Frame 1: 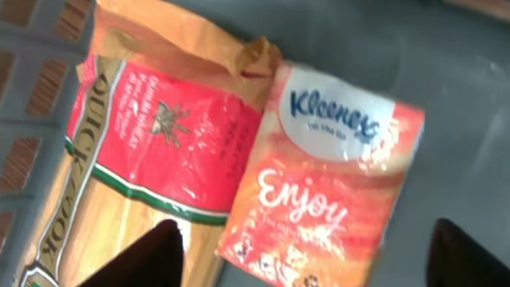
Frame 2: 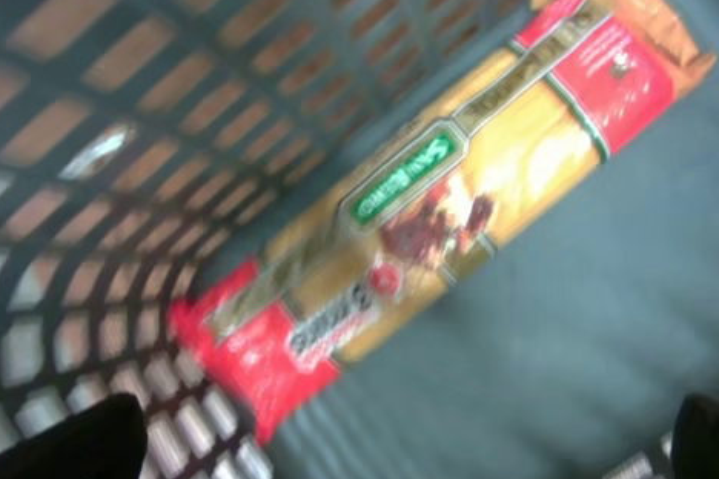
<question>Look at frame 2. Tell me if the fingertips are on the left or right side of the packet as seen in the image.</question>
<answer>Left.</answer>
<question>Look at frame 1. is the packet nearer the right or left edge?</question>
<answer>Right.</answer>
